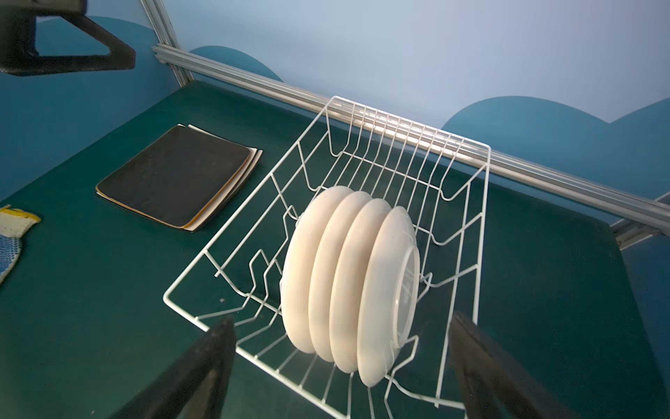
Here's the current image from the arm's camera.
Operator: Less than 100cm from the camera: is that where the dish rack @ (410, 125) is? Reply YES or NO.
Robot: YES
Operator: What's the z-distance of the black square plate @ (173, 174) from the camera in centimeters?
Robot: 46.6cm from the camera.
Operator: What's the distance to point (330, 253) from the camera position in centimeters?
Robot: Around 23.5cm.
